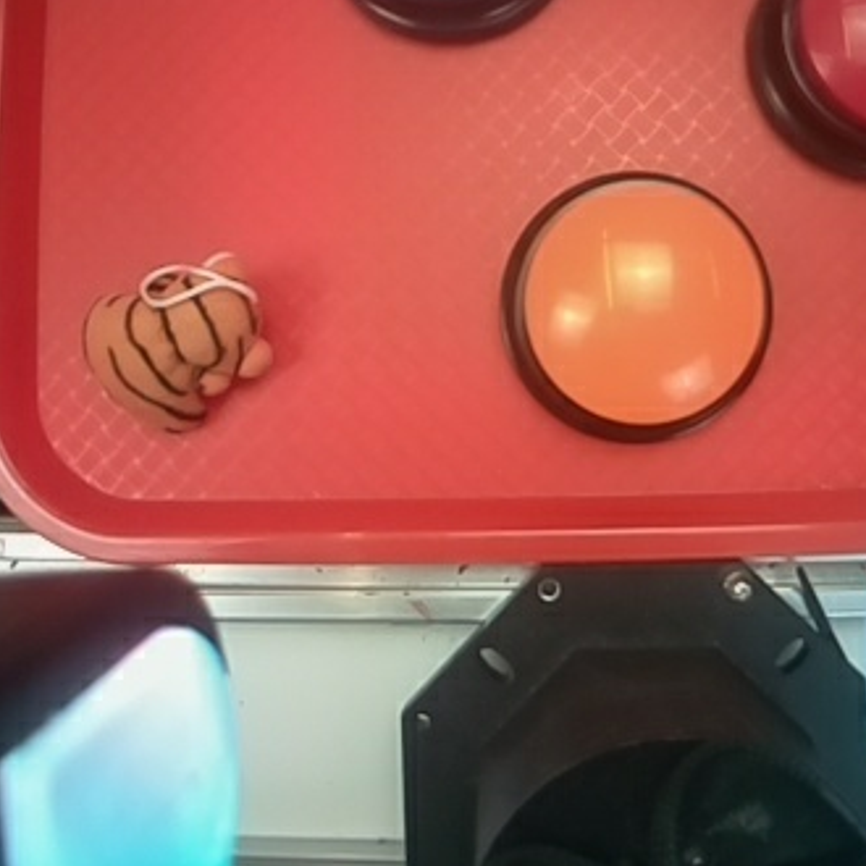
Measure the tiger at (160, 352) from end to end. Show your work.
Real size ~ 5.4 cm
Endpoints: (109, 387), (253, 291)
Size in the image = sqrt((253 - 109)**2 + (387 - 291)**2) = 173 px
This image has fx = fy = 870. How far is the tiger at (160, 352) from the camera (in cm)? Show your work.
Depth = focal length * real size / size in the image = 870 * 5.4 / 173 = 27.2 cm
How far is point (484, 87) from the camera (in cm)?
29.9
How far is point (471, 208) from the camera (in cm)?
29.6
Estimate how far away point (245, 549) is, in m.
0.272
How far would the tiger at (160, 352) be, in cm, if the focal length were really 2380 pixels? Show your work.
Depth = focal length * real size / size in the image = 2380 * 5.4 / 173 = 74.3 cm
